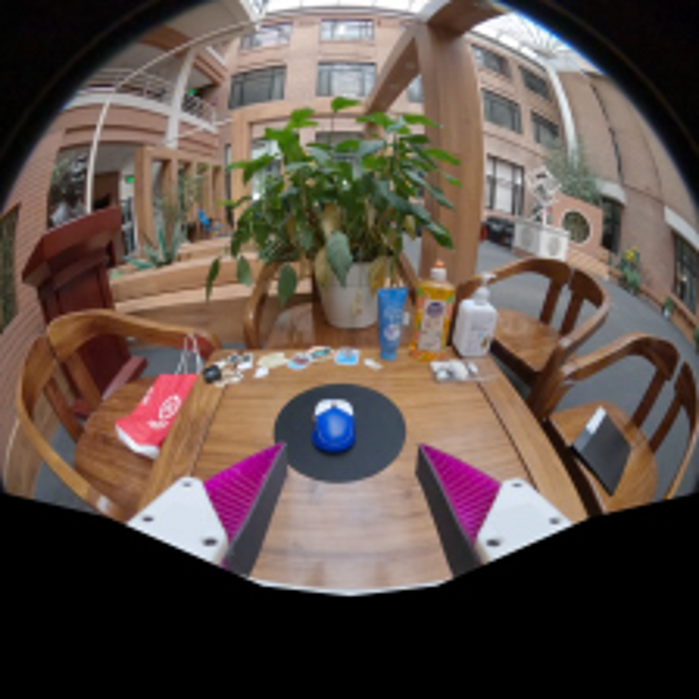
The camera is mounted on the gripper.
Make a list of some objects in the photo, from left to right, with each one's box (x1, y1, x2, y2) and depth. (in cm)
- red paper bag: [115, 343, 200, 459]; 52.5 cm
- potted green plant: [228, 109, 459, 328]; 90.6 cm
- wooden chair: [243, 253, 418, 350]; 113.7 cm
- small sticker: [256, 353, 287, 368]; 59.3 cm
- round black mat: [275, 384, 406, 484]; 41.5 cm
- small sticker: [287, 353, 312, 371]; 59.4 cm
- small sticker: [309, 346, 334, 362]; 61.8 cm
- blue computer mouse: [312, 399, 356, 452]; 37.6 cm
- small sticker: [334, 346, 359, 365]; 60.8 cm
- blue tube: [378, 287, 409, 359]; 54.2 cm
- orange liquid bottle: [409, 259, 456, 362]; 52.6 cm
- white pump bottle: [452, 271, 496, 356]; 55.9 cm
- wooden chair: [456, 259, 612, 415]; 98.6 cm

